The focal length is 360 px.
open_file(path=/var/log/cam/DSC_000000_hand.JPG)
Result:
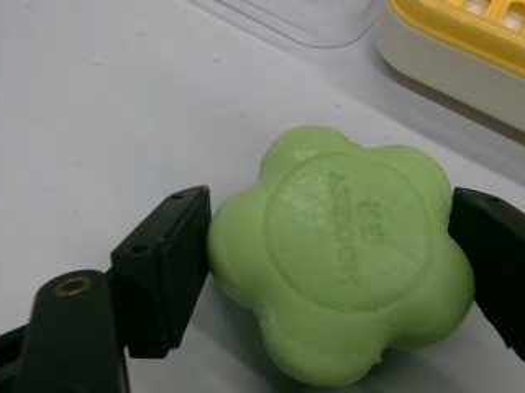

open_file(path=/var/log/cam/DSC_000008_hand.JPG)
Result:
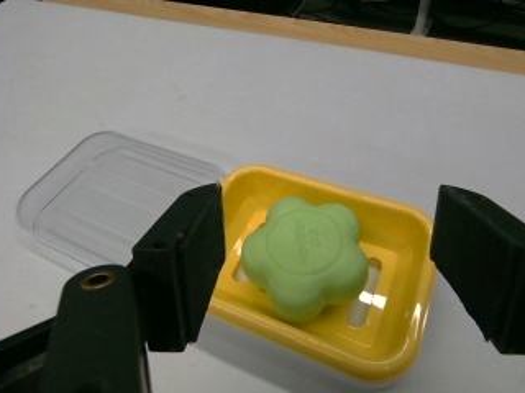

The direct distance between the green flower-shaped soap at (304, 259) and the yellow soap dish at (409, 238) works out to 2.7 in.
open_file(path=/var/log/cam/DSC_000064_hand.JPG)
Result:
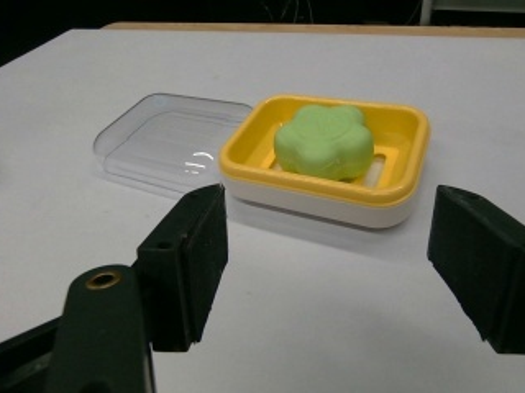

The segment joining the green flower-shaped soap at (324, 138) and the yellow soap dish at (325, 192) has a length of 1.4 in.
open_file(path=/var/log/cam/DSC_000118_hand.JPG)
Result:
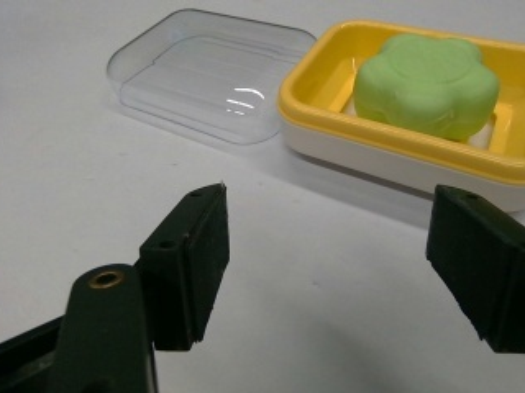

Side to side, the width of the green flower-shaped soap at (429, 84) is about 2.5 in.
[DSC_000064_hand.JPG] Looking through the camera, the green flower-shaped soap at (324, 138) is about 8.7 in away.
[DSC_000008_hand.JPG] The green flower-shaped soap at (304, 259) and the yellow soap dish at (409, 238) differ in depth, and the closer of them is the green flower-shaped soap.
